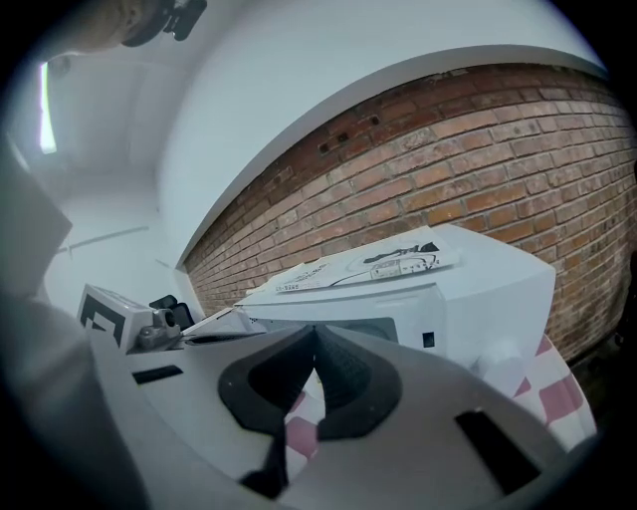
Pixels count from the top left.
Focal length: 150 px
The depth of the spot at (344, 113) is 39.6 cm.
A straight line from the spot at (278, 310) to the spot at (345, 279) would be 12.0 cm long.
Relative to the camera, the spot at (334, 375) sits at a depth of 7.8 cm.
